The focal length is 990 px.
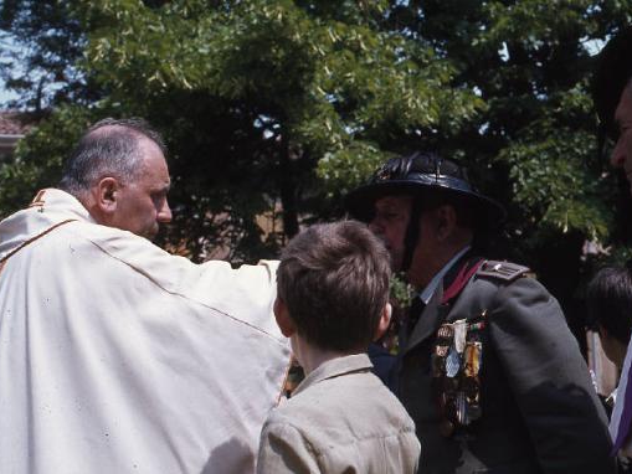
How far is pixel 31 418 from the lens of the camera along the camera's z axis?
2.56 meters

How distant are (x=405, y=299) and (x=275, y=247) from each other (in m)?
1.79

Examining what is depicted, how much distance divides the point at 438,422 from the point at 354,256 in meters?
0.67

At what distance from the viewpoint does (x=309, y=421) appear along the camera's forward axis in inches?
78.5

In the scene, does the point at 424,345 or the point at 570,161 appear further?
the point at 570,161

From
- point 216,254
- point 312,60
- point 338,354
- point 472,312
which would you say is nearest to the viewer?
point 338,354

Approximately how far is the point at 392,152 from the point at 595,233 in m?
2.19

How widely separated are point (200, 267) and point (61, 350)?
430 millimetres

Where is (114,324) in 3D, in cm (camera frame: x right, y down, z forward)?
(-52, 23, 259)

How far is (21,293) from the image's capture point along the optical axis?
268cm

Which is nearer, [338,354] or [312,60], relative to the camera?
[338,354]

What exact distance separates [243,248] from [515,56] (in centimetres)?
435

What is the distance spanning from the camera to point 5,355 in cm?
263

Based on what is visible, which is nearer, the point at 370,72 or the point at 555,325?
the point at 555,325

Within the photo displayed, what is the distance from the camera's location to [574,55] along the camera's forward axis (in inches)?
479

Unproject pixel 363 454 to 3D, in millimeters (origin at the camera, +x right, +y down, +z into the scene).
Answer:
(96, 444, 2021)

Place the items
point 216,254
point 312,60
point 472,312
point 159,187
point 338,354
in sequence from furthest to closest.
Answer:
1. point 216,254
2. point 312,60
3. point 159,187
4. point 472,312
5. point 338,354

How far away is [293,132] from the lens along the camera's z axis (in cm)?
985

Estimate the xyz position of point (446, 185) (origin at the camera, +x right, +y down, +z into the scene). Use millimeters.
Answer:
(383, -151, 2913)

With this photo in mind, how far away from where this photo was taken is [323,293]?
215 centimetres

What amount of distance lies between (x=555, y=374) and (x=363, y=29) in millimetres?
7748

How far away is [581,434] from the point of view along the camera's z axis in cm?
242

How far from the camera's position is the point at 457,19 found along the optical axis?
469 inches
